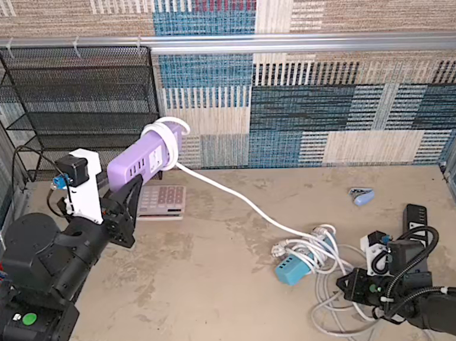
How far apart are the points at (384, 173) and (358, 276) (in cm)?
47.2
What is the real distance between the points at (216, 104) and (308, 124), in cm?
24.7
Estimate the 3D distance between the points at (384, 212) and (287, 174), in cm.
27.2
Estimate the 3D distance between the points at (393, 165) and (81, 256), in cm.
98.5
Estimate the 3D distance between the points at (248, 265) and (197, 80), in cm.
45.3
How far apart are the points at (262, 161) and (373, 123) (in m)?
0.31
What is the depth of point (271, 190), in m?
1.20
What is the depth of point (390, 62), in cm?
102.8
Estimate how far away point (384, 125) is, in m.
1.18
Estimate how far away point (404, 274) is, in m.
0.76
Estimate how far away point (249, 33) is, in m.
0.96
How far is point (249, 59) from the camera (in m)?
1.01
